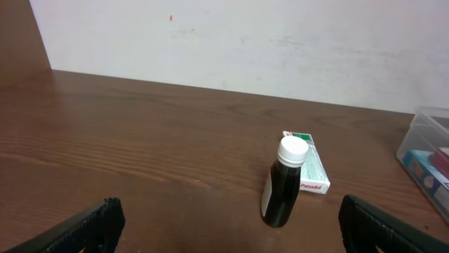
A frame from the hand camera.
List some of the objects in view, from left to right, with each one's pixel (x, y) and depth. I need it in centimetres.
- black bottle white cap: [292, 150]; 22.9 cm
- clear plastic container: [429, 131]; 35.4 cm
- blue box: [435, 185]; 33.2 cm

